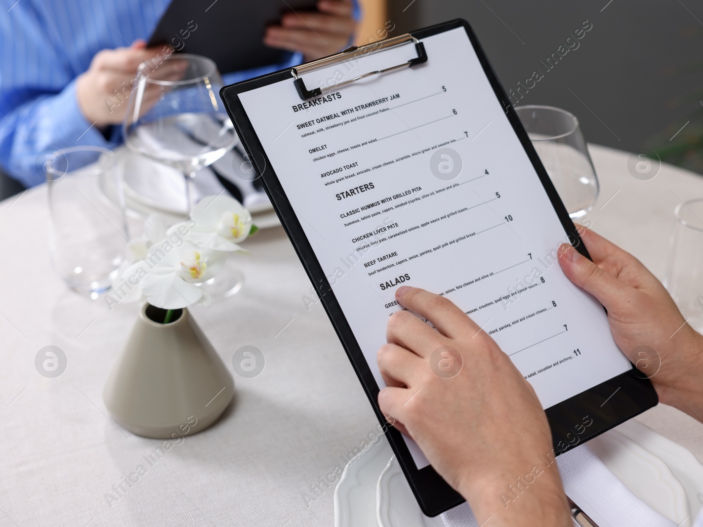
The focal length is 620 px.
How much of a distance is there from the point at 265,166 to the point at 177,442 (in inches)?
11.6

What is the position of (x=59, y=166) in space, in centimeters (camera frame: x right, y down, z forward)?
(-36, -12, 77)

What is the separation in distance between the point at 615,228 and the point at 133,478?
735 mm

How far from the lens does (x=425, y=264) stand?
555 mm

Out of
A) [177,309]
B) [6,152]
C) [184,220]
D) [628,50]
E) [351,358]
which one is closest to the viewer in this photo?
[351,358]

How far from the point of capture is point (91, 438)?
24.6 inches

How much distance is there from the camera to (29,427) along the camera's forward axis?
0.64 metres

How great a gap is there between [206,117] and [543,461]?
2.10 ft

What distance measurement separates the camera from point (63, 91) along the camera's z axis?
1.35 meters

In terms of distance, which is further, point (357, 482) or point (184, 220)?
point (184, 220)

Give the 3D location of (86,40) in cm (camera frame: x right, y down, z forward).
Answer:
(-61, -51, 141)

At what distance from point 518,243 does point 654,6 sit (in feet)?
5.48

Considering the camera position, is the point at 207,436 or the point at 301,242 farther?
the point at 207,436

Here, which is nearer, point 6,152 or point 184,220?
point 184,220

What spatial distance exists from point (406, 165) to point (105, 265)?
47cm

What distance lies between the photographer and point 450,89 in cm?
61

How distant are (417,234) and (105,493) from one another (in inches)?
14.7

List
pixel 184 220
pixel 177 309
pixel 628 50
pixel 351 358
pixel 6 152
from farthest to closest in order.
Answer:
pixel 628 50 → pixel 6 152 → pixel 184 220 → pixel 177 309 → pixel 351 358

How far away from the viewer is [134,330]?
0.60 metres

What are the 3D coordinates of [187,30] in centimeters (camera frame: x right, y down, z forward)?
(-27, -38, 102)

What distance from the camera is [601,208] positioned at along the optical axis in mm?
964

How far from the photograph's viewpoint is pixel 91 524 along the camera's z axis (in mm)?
542

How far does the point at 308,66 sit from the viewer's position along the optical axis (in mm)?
559
